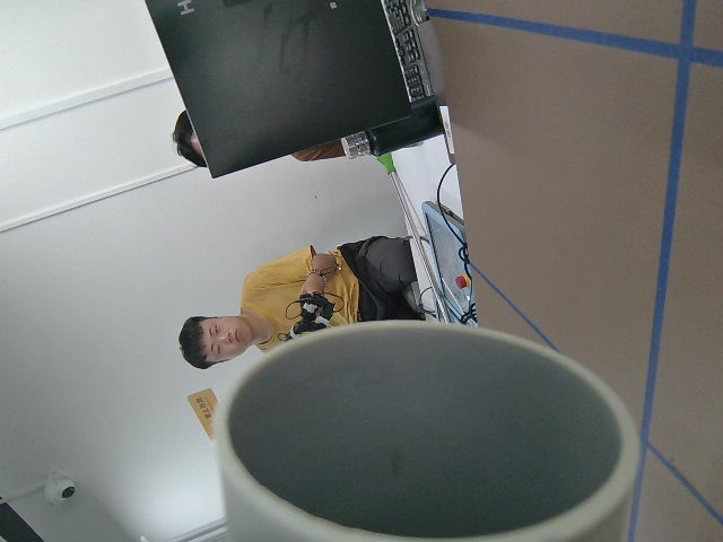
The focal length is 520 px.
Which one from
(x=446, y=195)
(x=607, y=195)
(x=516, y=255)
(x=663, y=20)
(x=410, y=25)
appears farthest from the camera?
(x=446, y=195)

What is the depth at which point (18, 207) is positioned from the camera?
2.523 metres

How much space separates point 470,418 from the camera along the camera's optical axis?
0.142 m

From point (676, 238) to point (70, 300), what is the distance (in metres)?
2.969

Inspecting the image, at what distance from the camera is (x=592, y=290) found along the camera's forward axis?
0.558 m

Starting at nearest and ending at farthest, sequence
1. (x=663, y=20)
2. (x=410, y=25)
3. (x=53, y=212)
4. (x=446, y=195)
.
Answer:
1. (x=663, y=20)
2. (x=410, y=25)
3. (x=446, y=195)
4. (x=53, y=212)

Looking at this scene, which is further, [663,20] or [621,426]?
[663,20]

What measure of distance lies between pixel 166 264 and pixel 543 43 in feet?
8.667

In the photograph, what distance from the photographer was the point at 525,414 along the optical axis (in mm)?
133

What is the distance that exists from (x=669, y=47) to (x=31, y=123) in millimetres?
2737

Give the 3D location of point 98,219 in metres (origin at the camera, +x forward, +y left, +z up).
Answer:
(2.632, 1.331, 0.251)

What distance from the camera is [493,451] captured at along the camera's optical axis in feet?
0.456

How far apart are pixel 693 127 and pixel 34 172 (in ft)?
9.186

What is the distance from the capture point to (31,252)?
2615 millimetres

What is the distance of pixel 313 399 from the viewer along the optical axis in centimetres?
13.9

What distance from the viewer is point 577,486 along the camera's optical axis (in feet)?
0.386

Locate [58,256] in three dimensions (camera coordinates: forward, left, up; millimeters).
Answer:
(2659, 1553, 63)

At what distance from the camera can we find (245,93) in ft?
2.400

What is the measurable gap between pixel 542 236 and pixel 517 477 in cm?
52.1

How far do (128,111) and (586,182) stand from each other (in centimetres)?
247.4

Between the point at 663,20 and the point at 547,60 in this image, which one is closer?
the point at 663,20

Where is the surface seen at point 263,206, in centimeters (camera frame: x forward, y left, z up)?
(281.6, 53.4, 34.1)

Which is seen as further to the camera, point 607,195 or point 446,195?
point 446,195
